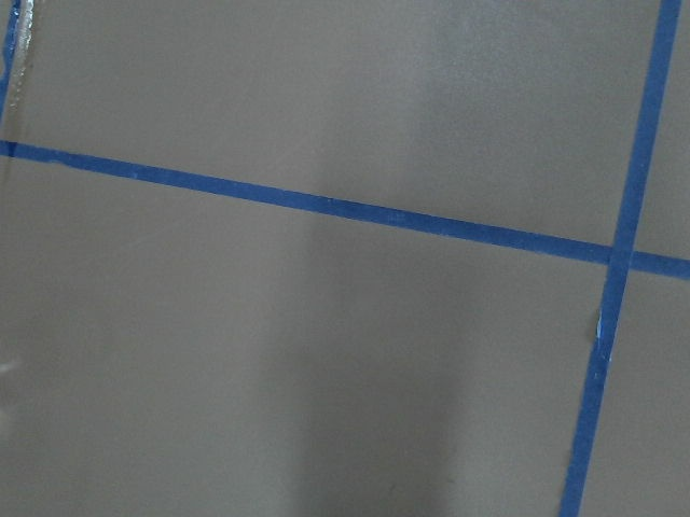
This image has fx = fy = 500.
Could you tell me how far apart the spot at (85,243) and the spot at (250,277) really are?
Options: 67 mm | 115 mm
115 mm
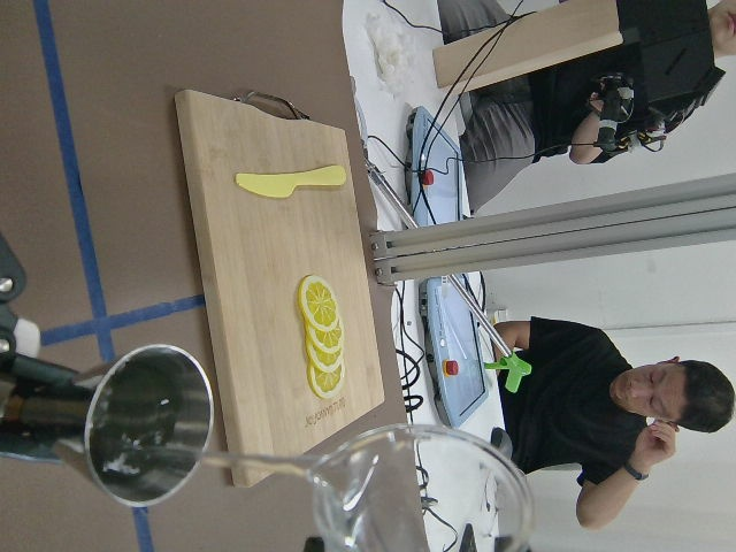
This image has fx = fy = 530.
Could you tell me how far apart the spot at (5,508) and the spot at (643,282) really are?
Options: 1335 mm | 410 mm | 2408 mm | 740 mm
2408 mm
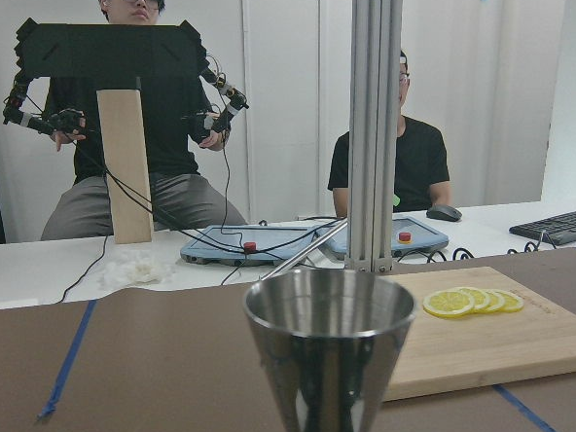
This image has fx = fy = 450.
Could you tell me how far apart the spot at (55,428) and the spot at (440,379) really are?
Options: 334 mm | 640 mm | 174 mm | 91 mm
334 mm
